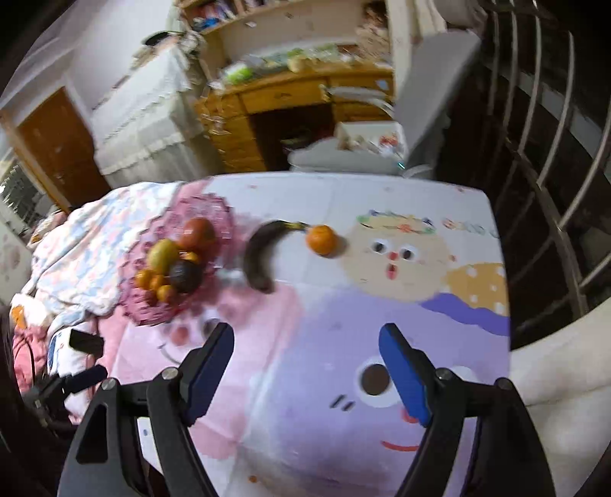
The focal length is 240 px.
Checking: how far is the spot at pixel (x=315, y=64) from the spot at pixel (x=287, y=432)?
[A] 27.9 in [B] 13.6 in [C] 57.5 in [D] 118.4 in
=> C
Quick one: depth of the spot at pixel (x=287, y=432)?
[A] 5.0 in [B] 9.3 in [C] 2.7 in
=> B
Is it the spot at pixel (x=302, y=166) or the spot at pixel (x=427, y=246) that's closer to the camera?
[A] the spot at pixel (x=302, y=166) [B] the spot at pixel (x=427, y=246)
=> B
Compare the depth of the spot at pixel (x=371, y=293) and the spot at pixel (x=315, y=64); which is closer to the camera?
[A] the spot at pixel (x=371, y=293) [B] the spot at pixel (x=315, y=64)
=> A
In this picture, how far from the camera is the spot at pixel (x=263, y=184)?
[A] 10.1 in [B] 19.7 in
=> B
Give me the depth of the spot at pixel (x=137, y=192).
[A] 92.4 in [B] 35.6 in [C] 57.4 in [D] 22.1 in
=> B
